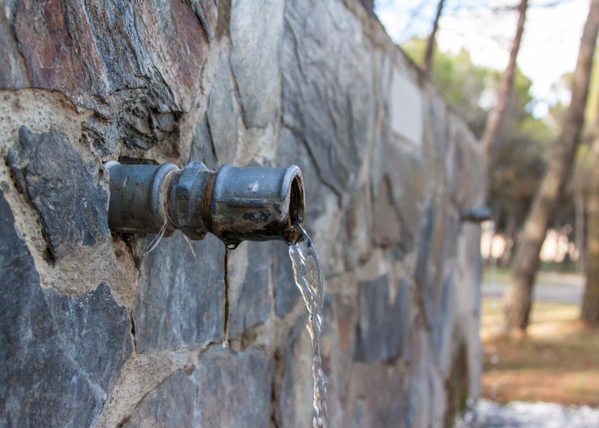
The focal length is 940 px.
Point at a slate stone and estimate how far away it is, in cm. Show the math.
Location: (60, 190)
Edge pixels: (24, 126), (91, 245)
Apparent span = √((91 - 24)² + (245 - 126)²) = 137 px
Actual span ≈ 6.7 cm
Depth = focal length × actual span / apparent span = 940 × 6.7 / 137 = 46.0 cm
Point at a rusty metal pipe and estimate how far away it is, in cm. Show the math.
Location: (207, 200)
Edge pixels: (111, 197), (303, 206)
Apparent span = √((303 - 111)² + (206 - 197)²) = 192 px
Actual span ≈ 9.9 cm
Depth = focal length × actual span / apparent span = 940 × 9.9 / 192 = 48.5 cm
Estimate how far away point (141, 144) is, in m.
0.51
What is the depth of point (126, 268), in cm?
50.3
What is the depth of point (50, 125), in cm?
45.8
